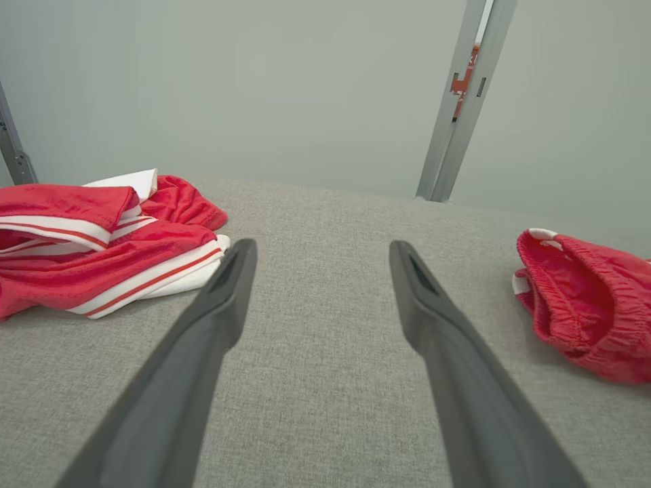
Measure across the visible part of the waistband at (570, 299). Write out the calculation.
Actual size ~ 9.2 cm
Endpoints: (514, 283), (647, 322)
Size in pixels = sqrt((647 - 514)**2 + (322 - 283)**2) = 139 px
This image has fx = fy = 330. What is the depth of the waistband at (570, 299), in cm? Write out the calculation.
Depth = focal length * actual size / size in pixels = 330 * 9.2 / 139 = 21.8 cm
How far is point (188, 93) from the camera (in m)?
0.676
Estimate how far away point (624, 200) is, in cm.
69.0
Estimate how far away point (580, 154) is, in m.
0.652
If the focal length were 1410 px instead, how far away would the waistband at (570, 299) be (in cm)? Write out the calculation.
Depth = focal length * actual size / size in pixels = 1410 * 9.2 / 139 = 93.3 cm
